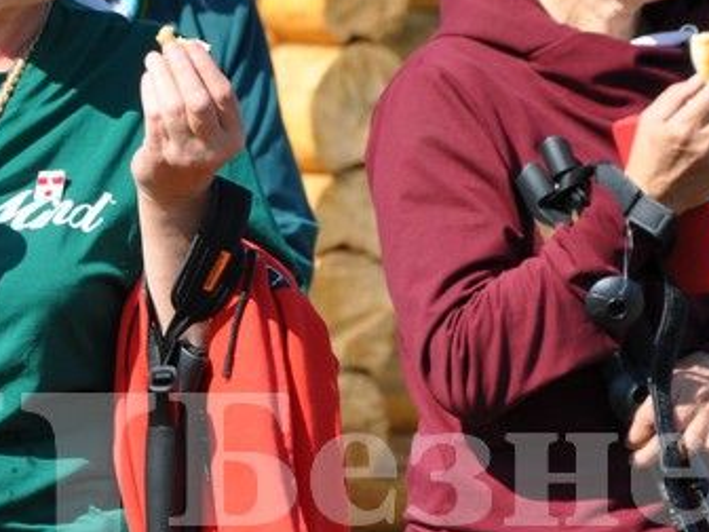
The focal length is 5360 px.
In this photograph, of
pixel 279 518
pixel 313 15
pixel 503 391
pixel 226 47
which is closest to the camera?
pixel 279 518

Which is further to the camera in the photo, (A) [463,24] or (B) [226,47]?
(B) [226,47]

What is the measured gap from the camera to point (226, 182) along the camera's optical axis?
6189 millimetres

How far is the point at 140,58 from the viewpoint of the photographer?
6532 millimetres

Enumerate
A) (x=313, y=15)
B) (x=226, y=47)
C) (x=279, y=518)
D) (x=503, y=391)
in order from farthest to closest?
(x=313, y=15), (x=226, y=47), (x=503, y=391), (x=279, y=518)

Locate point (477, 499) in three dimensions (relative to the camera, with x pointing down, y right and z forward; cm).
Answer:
(32, 17, 741)

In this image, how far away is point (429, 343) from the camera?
726cm

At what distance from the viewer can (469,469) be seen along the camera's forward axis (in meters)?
7.44

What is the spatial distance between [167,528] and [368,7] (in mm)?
7739

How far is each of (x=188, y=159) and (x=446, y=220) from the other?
146cm

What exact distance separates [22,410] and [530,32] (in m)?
1.56

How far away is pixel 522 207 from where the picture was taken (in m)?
7.41

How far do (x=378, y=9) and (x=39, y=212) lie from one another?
757cm

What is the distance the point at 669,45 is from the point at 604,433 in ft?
1.96

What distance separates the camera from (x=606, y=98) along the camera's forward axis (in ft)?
24.7

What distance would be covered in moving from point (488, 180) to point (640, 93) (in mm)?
306

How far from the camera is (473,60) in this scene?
24.8 ft

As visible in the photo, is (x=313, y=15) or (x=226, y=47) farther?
(x=313, y=15)

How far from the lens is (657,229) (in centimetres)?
696

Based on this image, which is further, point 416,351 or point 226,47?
point 226,47

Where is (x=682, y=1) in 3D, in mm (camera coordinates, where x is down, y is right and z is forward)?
(-391, 485, 7927)

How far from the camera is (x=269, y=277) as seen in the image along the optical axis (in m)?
6.25

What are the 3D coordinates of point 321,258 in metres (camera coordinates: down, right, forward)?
(-0.02, -0.08, 13.91)
